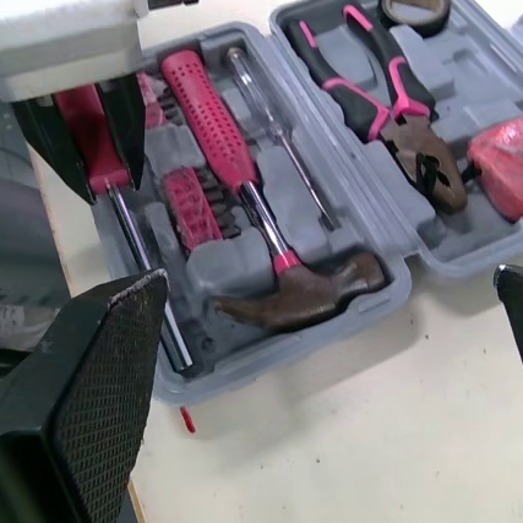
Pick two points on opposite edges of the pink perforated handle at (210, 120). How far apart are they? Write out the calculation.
Physical span ≈ 2.1 cm
Opposite edges: (192, 130), (227, 112)
Apparent span = √((227 - 192)² + (130 - 112)²) = 39 px
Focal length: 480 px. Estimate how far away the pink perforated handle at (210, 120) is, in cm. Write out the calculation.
Distance = focal length · physical span / apparent span = 480 · 2.1 / 39 = 25.8 cm
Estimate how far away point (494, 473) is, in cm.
18.4
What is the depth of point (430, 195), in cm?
23.1
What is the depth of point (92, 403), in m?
0.065
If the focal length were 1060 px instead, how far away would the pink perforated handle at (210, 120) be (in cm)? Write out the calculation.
Distance = focal length · physical span / apparent span = 1060 · 2.1 / 39 = 57.1 cm
